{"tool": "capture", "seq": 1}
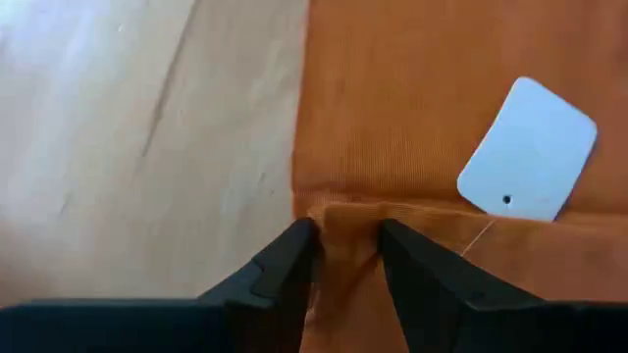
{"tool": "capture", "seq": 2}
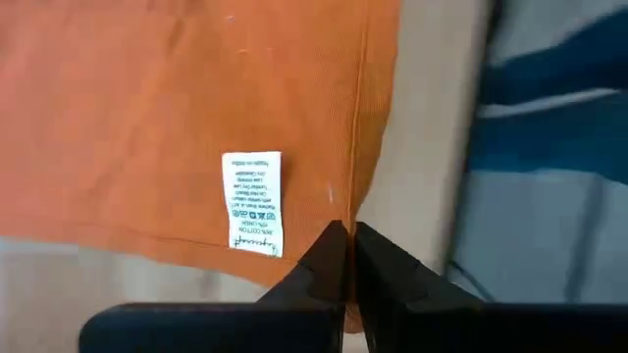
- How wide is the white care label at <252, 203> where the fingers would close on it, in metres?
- 0.038 metres
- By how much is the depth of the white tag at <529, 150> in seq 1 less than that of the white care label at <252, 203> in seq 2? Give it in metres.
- 0.105 metres
